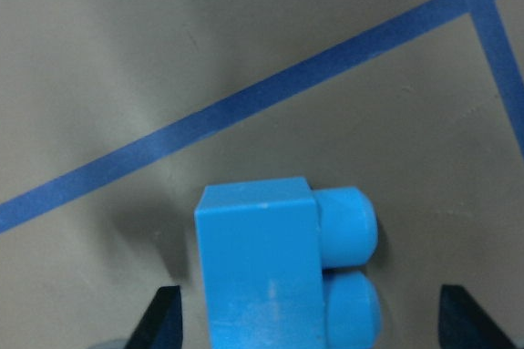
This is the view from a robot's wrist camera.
Q: The blue block at (x=259, y=268) closer than 50 mm to the fingertips? Return a boolean.
A: true
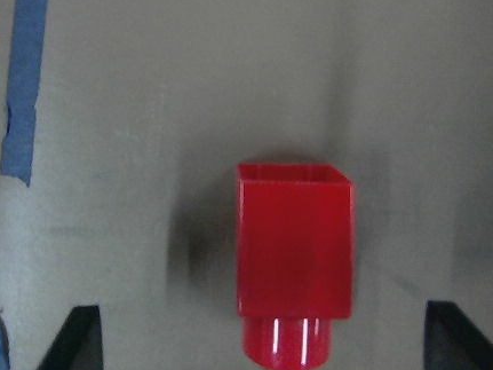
Q: The red block closer than 10 mm to the fingertips? Return a boolean.
A: false
